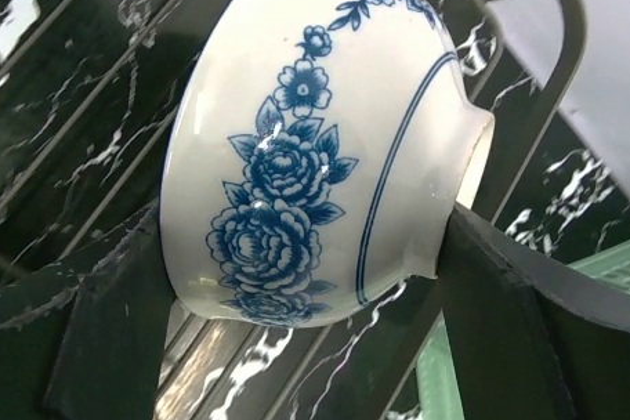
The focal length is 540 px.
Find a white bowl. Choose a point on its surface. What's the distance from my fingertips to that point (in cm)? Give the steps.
Where the fingertips would meet: at (307, 210), depth ≈ 14.9 cm
White bowl: at (330, 141), depth ≈ 11.1 cm
Ahead = object depth − fingertip depth = 11.1 − 14.9 = -3.8 cm
Right of the fingertips ≈ 0.5 cm
Down from the fingertips ≈ -1.9 cm
Straight-line distance = √(ahead² + right² + down²) = √((-3.8)² + 0.5² + (-1.9)²) = 4.3 cm
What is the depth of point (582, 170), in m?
0.386
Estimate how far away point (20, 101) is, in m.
0.224
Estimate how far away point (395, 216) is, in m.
0.118
